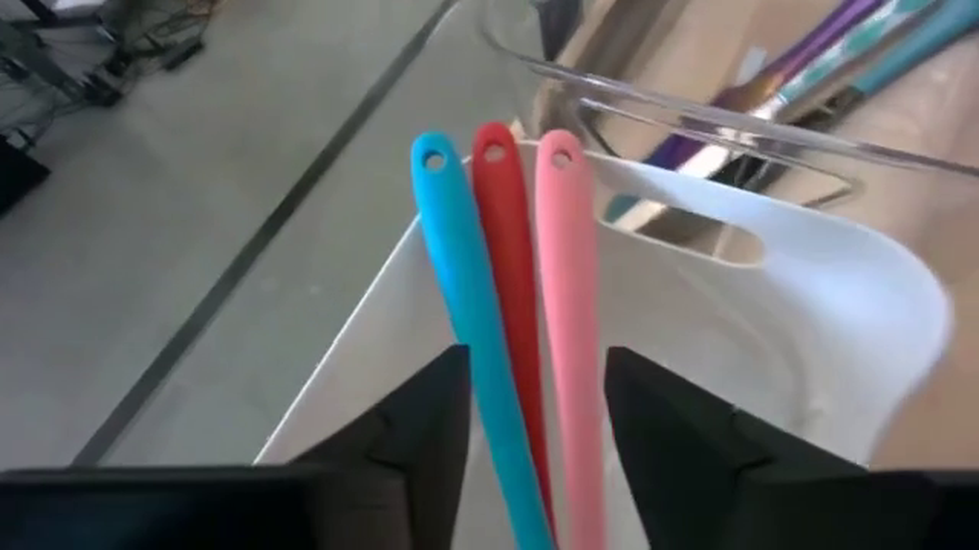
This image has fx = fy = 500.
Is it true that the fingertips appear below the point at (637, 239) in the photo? yes
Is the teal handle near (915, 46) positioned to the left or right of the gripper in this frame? right
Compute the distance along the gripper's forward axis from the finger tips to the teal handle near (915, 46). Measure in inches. 6.3
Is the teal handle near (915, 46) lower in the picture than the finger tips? no
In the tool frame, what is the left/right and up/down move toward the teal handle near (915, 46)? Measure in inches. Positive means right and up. [7.4, 3.1]
